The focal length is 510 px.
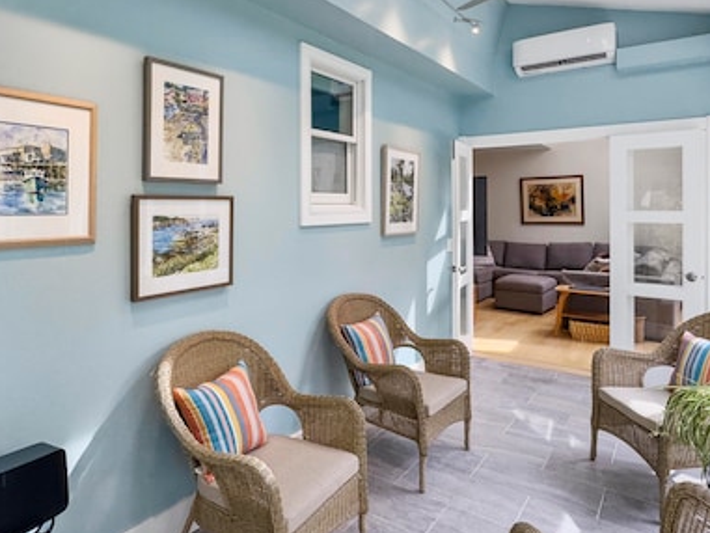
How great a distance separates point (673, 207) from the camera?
13.6 ft

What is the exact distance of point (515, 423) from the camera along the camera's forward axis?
353cm

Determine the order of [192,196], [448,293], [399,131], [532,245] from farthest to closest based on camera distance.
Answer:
[532,245], [448,293], [399,131], [192,196]

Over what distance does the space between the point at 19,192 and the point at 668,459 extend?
2855mm

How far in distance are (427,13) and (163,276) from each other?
8.37 ft

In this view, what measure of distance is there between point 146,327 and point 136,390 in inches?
10.1

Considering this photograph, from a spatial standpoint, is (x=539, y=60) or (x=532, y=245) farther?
(x=532, y=245)

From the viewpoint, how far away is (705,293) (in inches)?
157

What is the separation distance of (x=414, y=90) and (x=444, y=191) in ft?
3.11

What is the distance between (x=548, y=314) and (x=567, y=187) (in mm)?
2511

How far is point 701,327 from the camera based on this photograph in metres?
2.99

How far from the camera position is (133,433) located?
2.00m

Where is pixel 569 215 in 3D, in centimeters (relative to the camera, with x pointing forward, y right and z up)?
(891, 354, 85)

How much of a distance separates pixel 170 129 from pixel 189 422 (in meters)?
1.18

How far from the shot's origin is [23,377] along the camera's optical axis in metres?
1.63

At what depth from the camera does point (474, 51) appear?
427 cm

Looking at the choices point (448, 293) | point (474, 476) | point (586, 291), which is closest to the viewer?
point (474, 476)

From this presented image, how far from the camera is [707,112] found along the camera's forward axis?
3.99 m

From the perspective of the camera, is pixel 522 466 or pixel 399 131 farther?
pixel 399 131

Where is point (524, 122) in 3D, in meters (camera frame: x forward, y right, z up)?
(4.65, 1.46, 1.26)

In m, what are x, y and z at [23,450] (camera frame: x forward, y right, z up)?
(1.57, -1.06, -0.59)

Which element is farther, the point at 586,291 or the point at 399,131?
the point at 586,291

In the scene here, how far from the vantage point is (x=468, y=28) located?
4098mm
